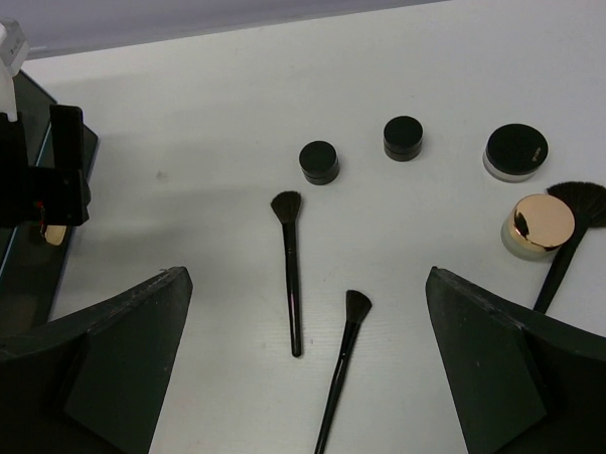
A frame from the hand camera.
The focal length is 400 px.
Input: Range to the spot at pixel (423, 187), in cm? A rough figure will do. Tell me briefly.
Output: Somewhere near 46 centimetres.
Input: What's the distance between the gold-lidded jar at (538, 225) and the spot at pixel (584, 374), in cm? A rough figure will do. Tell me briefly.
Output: Approximately 36 centimetres.
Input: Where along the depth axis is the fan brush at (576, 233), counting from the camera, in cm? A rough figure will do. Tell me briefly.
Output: 40 centimetres from the camera.
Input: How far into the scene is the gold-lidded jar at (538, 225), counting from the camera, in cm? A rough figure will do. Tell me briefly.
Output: About 37 centimetres.
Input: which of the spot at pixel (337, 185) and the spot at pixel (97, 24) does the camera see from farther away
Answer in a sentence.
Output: The spot at pixel (97, 24) is deeper.
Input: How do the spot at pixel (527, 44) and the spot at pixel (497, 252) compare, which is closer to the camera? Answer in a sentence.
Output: That's the spot at pixel (497, 252).
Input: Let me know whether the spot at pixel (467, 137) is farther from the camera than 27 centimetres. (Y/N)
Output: Y
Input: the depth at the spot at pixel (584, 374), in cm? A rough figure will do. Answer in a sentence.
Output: The spot at pixel (584, 374) sits about 6 centimetres away.
